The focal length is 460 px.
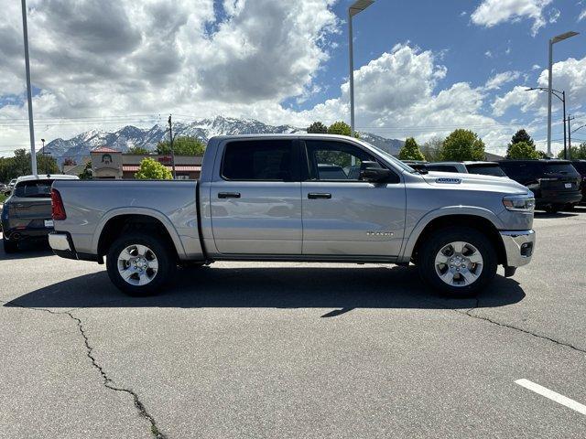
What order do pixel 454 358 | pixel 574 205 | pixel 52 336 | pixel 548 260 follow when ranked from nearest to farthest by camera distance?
pixel 454 358
pixel 52 336
pixel 548 260
pixel 574 205

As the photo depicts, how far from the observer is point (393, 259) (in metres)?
5.58

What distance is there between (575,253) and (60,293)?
8.45m

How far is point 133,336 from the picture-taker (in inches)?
174

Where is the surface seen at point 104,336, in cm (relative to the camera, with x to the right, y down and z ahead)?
(-180, 111, 443)

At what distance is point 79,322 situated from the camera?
4863 millimetres

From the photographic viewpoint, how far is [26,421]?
2.91m

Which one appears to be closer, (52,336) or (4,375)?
(4,375)

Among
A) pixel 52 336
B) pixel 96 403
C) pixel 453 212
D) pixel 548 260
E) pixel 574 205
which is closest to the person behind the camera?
pixel 96 403

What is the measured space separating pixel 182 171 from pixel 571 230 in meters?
66.3

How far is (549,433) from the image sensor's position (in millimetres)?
2688

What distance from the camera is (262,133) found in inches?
235

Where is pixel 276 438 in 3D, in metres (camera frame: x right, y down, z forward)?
(-0.09, 1.27, 2.69)

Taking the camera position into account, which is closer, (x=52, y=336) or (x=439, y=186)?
(x=52, y=336)

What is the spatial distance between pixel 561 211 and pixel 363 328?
14977 millimetres

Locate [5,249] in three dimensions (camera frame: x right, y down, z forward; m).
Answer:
(-6.12, 0.63, 9.88)

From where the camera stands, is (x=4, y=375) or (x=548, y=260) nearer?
(x=4, y=375)

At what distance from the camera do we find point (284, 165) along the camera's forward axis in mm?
5711

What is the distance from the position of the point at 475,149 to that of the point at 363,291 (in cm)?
7932

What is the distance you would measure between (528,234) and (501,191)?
1.94 feet

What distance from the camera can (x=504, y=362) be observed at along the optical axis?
12.1ft

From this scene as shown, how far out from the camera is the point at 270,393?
3.22m

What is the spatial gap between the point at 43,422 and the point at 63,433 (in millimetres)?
239
